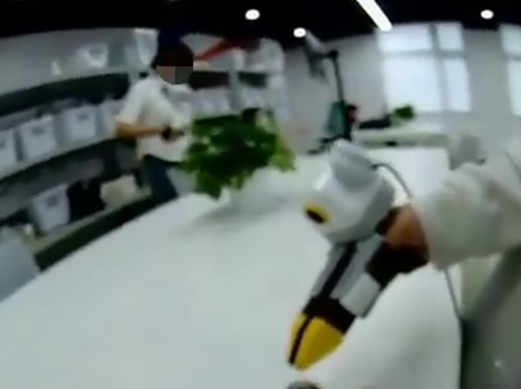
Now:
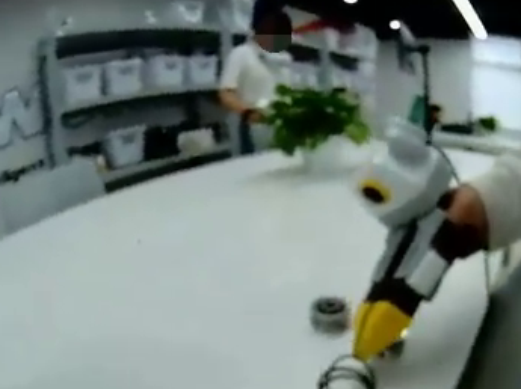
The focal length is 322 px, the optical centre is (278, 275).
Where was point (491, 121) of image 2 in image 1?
[408, 110]
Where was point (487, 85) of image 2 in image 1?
[398, 74]
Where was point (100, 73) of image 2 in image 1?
[13, 137]
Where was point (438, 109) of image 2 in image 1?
[354, 108]
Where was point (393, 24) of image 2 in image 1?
[297, 32]
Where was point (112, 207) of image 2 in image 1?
[48, 288]
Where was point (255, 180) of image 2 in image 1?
[189, 227]
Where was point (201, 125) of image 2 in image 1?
[122, 172]
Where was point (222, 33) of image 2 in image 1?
[129, 74]
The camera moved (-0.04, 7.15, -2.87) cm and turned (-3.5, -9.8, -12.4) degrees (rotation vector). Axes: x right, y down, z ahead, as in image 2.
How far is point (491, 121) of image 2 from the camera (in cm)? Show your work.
Same point in image 1: (408, 110)
Lens distortion: too large to triangulate
Depth by eye ≈ 301.8 cm
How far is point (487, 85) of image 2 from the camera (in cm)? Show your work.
Same point in image 1: (398, 74)
Lens distortion: too large to triangulate
Depth by eye ≈ 351.9 cm
